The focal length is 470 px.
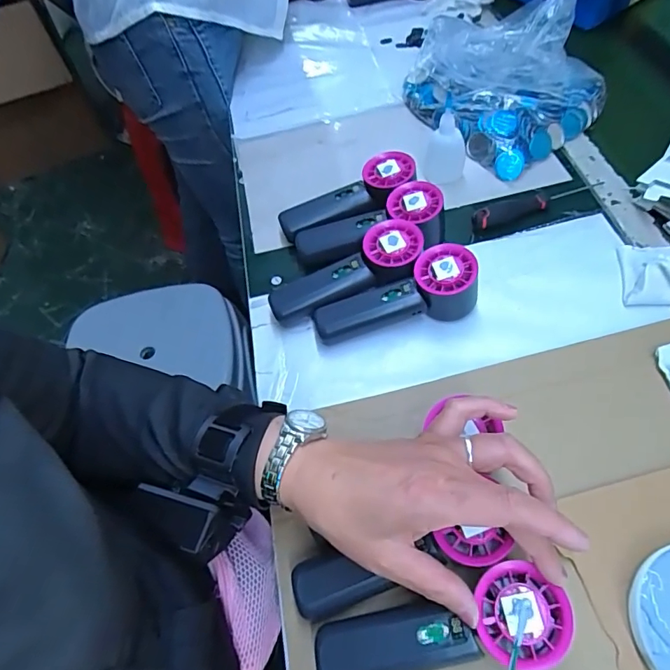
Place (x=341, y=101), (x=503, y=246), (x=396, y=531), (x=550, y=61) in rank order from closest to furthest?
(x=396, y=531) < (x=503, y=246) < (x=550, y=61) < (x=341, y=101)

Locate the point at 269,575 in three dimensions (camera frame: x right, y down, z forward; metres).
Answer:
(-0.053, 0.202, 0.402)

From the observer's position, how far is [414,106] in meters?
0.624

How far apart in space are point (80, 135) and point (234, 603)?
1.915 m

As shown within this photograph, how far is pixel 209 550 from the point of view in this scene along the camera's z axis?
296mm

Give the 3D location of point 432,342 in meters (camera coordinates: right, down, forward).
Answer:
(0.094, 0.007, 0.441)

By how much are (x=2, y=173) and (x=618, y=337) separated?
2.014 meters

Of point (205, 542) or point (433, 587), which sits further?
point (205, 542)

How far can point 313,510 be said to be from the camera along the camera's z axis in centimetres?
27.9

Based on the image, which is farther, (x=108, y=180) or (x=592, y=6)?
(x=108, y=180)

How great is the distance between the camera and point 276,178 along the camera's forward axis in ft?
1.957

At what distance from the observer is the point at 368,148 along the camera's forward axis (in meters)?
0.601

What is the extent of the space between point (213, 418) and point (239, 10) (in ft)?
1.916

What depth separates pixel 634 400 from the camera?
373 millimetres

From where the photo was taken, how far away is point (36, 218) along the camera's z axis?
5.530 ft

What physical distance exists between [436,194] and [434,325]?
0.437ft

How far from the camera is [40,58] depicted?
155.6 cm

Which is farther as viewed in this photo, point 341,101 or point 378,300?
point 341,101

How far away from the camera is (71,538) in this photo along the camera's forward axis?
0.692 ft

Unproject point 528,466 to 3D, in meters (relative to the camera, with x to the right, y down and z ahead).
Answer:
(0.117, 0.079, 0.272)

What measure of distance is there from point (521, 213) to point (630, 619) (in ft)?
1.261

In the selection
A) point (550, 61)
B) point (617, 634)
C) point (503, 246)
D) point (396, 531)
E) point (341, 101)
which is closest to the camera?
point (396, 531)

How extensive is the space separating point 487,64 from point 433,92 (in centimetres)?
7.3
